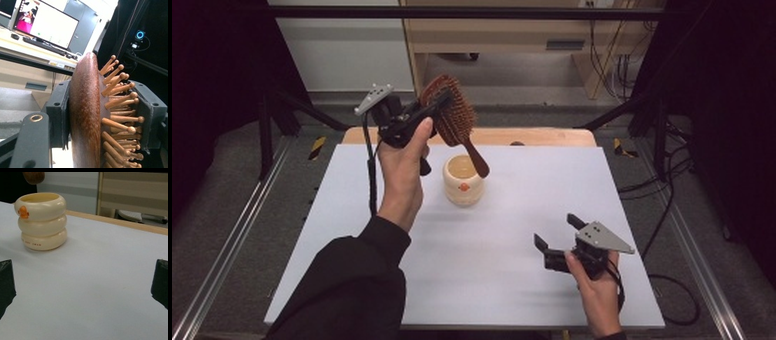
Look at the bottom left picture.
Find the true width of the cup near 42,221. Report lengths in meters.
Approximately 0.094 m
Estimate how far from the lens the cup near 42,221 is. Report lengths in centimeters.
Approximately 28.5 cm
